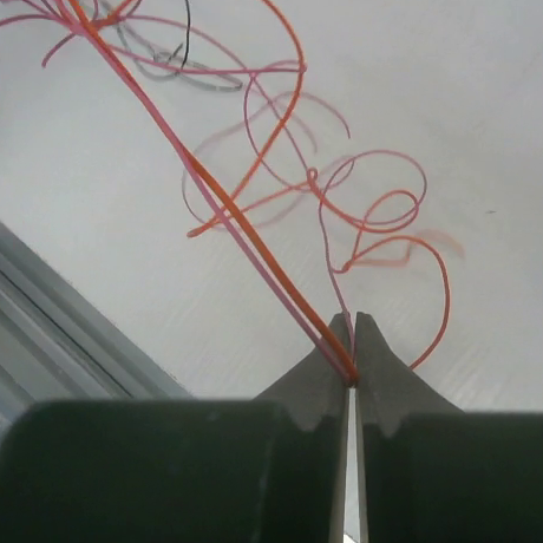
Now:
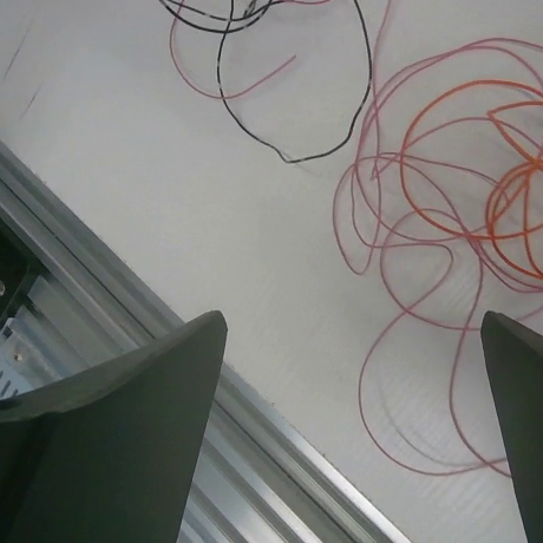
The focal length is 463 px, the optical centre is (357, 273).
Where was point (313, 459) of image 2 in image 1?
hidden
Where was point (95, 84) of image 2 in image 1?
[55, 119]
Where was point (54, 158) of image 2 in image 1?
[3, 182]
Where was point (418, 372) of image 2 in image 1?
hidden
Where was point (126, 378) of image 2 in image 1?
on the gripper
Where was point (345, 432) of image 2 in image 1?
hidden
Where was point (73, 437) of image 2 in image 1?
on the gripper
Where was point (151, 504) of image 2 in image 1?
on the gripper
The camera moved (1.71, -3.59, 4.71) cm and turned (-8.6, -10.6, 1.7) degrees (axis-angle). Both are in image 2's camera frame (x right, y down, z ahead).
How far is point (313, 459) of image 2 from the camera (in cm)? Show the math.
Match in image 1: hidden, so can't triangulate
Depth ≈ 28.4 cm
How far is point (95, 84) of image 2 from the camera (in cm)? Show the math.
Match in image 1: (55, 119)
Lens distortion: small
Corrected for the turn = (55, 119) rotated by (8.6, 10.6, -1.7) degrees = (147, 65)
Parallax in x = 147 - 95 = 52 px
Pixels from centre = 147 - 357 = -210 px
Depth = (focal length * move right - pixels from centre * move ahead) / parallax = (463 * 1.71 - (-210) * 4.71) / 52 = (791.73 - (-989.1)) / 52 = 1780.83 / 52 = 34.2 cm
